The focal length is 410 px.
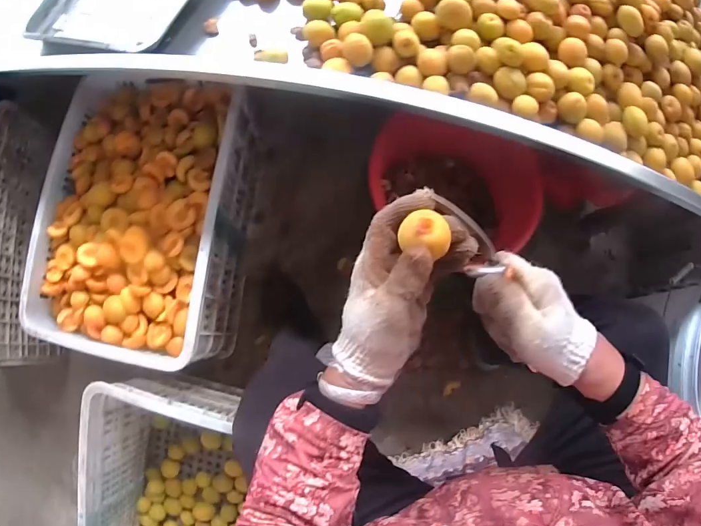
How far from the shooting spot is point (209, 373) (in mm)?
814

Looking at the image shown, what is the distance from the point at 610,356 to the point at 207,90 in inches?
28.97

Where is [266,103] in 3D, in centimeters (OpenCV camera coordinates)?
(-17.7, -34.4, 82.4)

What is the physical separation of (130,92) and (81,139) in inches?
5.19

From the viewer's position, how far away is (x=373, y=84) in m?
0.435

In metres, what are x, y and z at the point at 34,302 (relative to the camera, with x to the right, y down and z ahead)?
(-0.548, 0.073, 0.555)

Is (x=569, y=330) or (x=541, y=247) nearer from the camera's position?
(x=569, y=330)

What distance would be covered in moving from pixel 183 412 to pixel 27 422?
23.03 inches

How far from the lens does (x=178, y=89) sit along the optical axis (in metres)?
0.672

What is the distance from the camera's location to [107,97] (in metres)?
0.650

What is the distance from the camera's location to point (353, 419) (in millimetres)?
334

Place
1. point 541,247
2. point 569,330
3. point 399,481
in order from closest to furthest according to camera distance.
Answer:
point 569,330 < point 399,481 < point 541,247

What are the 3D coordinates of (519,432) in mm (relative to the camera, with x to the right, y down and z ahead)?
(290, 281, 605)

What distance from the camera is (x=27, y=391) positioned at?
72.8cm

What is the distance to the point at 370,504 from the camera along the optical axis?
0.426m

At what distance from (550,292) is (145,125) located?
2.287 feet

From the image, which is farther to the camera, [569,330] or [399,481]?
[399,481]

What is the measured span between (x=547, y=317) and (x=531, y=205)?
424 millimetres

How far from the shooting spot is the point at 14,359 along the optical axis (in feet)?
1.878

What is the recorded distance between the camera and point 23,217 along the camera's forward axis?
24.56 inches

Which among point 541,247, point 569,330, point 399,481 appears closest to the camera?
point 569,330

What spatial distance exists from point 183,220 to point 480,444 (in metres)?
0.607
